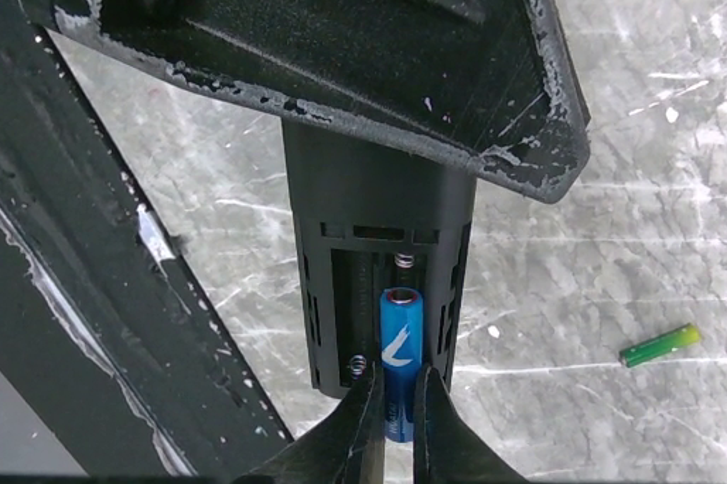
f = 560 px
What's the depth of the green battery at 685,336 in this frame, in mm? Digits only.
Answer:
315
gripper to the green battery at 685,336: go left or go right?
Answer:
right
How far are the gripper fingertips from the blue battery at 402,303, in mm? Digits only.
Answer:
28
